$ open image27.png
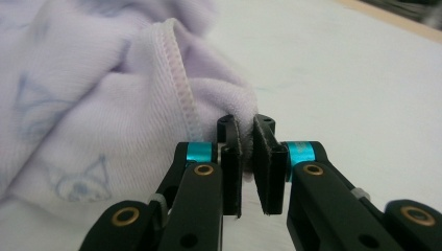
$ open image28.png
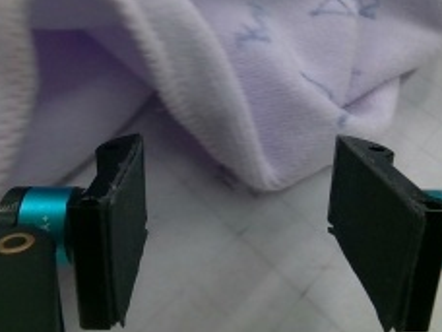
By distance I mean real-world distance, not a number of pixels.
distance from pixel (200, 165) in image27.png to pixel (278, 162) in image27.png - 28 mm.
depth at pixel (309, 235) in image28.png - 131 mm.
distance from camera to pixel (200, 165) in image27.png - 72 mm.
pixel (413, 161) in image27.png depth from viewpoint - 174 mm.
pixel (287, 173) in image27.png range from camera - 81 mm.
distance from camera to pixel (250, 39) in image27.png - 245 mm.
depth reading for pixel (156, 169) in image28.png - 132 mm.
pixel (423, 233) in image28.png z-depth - 70 mm.
